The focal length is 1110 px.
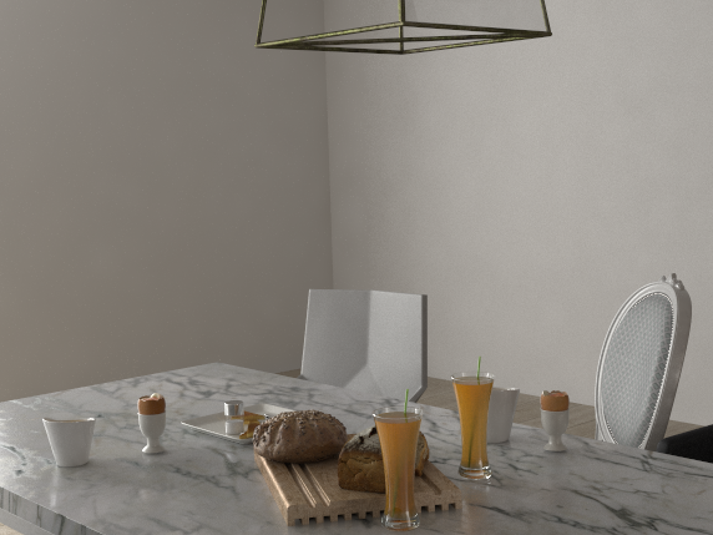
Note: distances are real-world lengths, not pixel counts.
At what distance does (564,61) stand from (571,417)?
1.48 m

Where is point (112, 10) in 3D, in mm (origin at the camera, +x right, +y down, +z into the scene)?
(-1084, -1142, 4873)

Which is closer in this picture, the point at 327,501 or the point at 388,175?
the point at 327,501

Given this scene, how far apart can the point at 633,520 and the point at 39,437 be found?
115 cm

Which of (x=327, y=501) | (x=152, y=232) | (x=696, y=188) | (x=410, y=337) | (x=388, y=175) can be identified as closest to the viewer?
(x=327, y=501)

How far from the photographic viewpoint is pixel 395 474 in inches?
60.4

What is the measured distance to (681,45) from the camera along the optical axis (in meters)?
4.24

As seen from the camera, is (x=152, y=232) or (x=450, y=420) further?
(x=152, y=232)

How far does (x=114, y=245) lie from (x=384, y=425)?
3620mm

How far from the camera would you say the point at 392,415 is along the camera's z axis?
1558 mm

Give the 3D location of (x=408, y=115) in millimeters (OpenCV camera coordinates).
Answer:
(250, -736, 5339)

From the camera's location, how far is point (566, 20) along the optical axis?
461 centimetres

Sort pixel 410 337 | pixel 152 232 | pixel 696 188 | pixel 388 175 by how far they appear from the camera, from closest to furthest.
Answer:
pixel 410 337, pixel 696 188, pixel 152 232, pixel 388 175

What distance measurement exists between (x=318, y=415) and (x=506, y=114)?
129 inches

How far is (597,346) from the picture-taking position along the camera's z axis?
4.66 metres

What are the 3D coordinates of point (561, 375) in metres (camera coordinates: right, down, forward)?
(0.89, 0.47, 4.81)

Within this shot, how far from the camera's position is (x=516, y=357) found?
16.4 feet

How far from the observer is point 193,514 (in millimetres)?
1643

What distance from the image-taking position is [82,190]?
15.8 feet

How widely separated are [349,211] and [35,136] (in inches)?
67.5

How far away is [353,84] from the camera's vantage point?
5599 mm

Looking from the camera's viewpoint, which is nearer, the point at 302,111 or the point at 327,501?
the point at 327,501

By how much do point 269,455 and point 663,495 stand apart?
611mm
